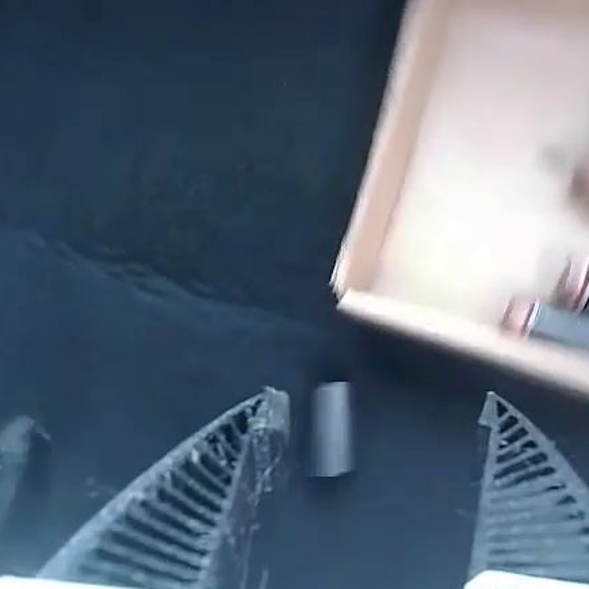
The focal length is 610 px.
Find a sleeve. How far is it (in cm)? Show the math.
Pixel: (332, 429)
Edge pixels: (332, 382), (332, 477)
Size in pixels = 477 − 382 = 95 px
Actual size ≈ 3.8 cm
Depth = focal length × actual size ÷ size in pixels = 610 × 3.8 ÷ 95 = 24.4 cm
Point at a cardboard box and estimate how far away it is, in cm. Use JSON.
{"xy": [375, 202], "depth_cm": 24.1}
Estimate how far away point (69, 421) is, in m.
0.293
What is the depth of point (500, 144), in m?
0.266
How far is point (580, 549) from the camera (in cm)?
8.6
